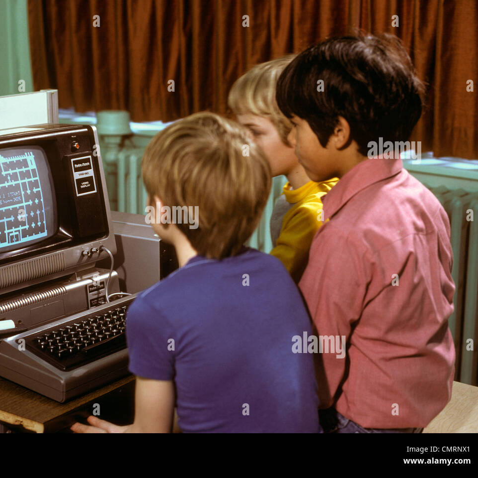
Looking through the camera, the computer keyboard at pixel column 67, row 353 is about 1.93 m away.
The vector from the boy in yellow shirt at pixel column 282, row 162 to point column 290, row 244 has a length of 0.23 m.
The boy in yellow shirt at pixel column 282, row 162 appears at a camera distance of 2.15 m.
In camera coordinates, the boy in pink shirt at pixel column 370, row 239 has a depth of 1.72 m.
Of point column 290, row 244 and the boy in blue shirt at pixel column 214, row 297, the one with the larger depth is point column 290, row 244.
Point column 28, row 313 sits 2.10 m from the camera.
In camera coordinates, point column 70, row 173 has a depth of 2.17 m.
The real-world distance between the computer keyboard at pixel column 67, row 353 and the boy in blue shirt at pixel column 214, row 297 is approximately 0.40 m.
